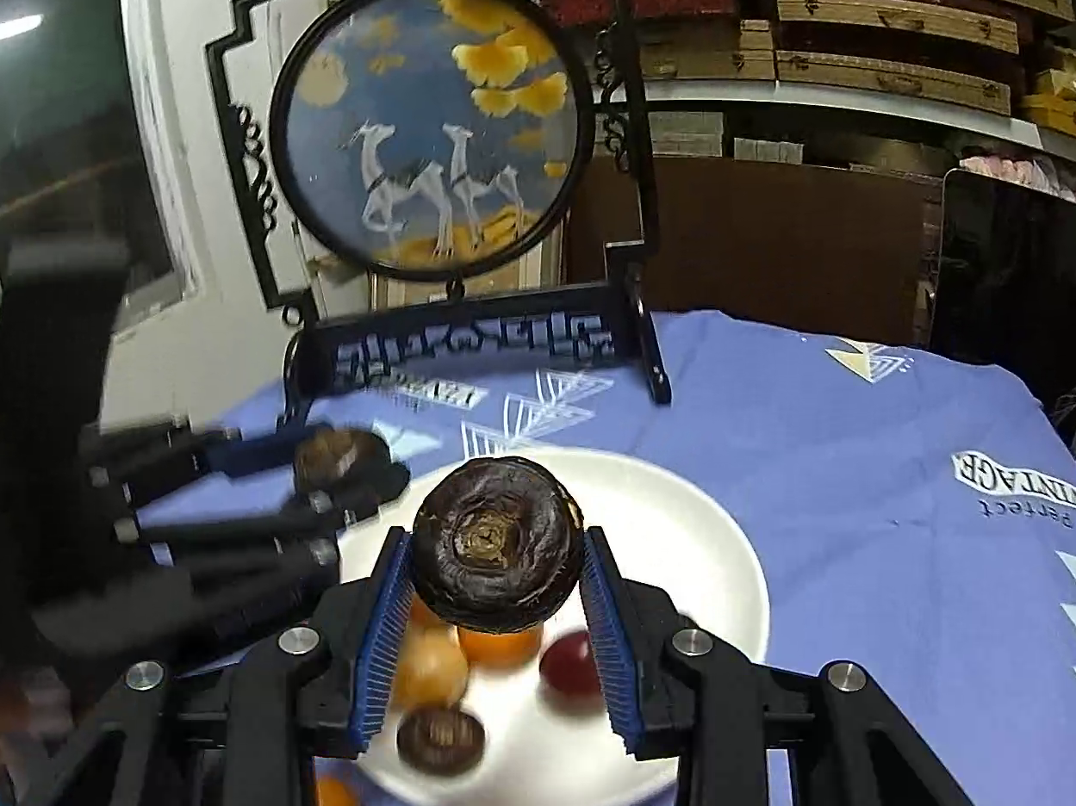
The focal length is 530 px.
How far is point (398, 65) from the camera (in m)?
0.401
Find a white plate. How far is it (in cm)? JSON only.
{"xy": [549, 767], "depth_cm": 20.6}
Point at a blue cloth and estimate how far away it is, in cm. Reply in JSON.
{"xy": [836, 506], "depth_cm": 31.6}
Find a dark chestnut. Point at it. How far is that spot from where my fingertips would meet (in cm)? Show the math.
Where the fingertips would meet: pixel (503, 553), depth ≈ 12.9 cm
Dark chestnut: pixel (496, 549), depth ≈ 11.0 cm
Forward = object depth - fingertip depth = 11.0 - 12.9 = -1.9 cm
Right of the fingertips ≈ -0.2 cm
Down from the fingertips ≈ -0.6 cm
Straight-line distance = sqrt(forward^2 + right^2 + down^2) = sqrt((-1.9)^2 + (-0.2)^2 + (-0.6)^2) = 2.0 cm
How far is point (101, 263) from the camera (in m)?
0.079
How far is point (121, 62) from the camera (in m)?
0.905
